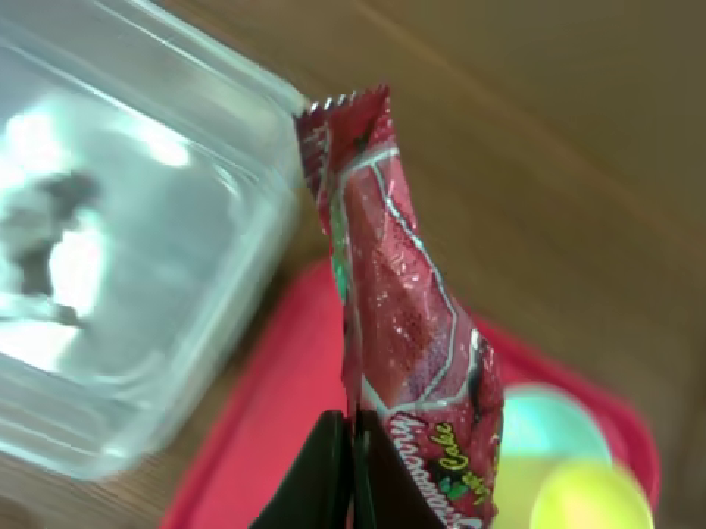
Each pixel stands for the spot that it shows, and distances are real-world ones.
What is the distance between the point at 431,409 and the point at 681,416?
388 millimetres

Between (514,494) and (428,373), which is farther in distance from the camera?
(514,494)

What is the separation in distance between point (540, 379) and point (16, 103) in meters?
0.39

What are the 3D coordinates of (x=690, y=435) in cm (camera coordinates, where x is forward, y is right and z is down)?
(37.6, 27.0, 13.7)

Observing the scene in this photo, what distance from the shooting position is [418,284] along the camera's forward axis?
0.10 m

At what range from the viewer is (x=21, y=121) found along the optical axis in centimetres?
28.2

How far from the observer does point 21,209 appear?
249mm

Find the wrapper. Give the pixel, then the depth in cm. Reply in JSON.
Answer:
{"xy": [396, 338], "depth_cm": 9.4}

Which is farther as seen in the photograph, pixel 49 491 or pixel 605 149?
pixel 605 149

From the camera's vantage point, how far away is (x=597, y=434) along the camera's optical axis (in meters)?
0.30

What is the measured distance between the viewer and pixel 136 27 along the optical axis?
0.31m

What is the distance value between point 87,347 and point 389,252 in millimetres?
241

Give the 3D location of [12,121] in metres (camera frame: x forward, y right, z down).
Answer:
(0.281, -0.202, -0.085)

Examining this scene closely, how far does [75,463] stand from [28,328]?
80mm

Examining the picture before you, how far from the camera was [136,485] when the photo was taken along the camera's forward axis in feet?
0.88

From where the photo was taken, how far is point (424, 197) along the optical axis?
1.157ft

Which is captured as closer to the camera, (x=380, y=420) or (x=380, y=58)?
(x=380, y=420)

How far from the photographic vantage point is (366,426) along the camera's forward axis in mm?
82
